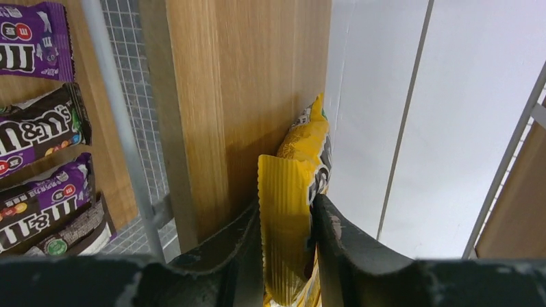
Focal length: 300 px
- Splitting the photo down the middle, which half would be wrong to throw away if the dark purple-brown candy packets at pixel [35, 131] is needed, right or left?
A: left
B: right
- A
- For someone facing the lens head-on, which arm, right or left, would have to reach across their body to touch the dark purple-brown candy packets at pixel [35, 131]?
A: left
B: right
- A
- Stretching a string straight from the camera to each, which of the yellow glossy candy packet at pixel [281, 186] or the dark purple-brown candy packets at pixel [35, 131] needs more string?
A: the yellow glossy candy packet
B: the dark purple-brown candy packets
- B
